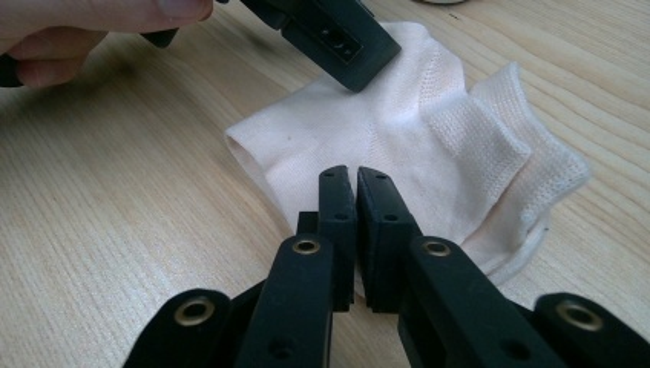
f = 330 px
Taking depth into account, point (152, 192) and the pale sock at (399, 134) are 94 mm apart.
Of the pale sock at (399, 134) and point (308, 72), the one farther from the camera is point (308, 72).
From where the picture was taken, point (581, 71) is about 152 mm away.
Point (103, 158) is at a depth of 135 mm.
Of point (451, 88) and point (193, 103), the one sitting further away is point (193, 103).
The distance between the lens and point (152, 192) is 127 mm.
